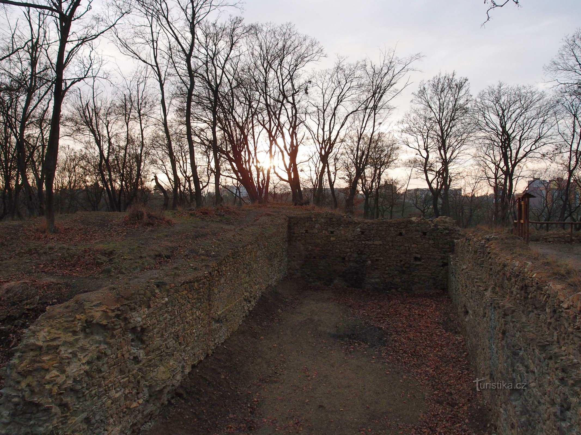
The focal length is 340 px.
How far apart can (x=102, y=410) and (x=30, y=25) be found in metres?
18.8

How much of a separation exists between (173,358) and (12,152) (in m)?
20.9

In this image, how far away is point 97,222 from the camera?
40.5 feet

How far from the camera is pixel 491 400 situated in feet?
19.6

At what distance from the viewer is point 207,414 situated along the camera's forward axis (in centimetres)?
624

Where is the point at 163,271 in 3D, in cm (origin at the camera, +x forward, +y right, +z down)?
(728, -276, 118)

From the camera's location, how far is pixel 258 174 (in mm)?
30062

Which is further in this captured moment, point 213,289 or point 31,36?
point 31,36

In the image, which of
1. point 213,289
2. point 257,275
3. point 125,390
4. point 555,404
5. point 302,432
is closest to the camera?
point 555,404

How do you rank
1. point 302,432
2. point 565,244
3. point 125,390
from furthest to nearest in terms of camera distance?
point 565,244, point 302,432, point 125,390

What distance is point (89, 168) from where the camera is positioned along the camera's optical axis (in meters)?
30.0

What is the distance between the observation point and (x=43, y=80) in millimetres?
12969

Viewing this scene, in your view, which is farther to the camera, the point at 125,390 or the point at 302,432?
the point at 302,432

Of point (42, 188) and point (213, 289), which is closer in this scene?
point (213, 289)

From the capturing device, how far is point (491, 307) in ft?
21.2

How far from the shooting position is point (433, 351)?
8961mm

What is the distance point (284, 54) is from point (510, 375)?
76.5ft

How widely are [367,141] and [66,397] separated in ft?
101

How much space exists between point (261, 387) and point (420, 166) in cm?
2537

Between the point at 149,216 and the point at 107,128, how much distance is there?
18.2m

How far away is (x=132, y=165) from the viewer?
2978 cm

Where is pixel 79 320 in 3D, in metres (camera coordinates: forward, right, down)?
(4.91, -3.08, 1.51)

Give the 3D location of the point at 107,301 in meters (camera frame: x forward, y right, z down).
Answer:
(5.43, -2.97, 1.36)
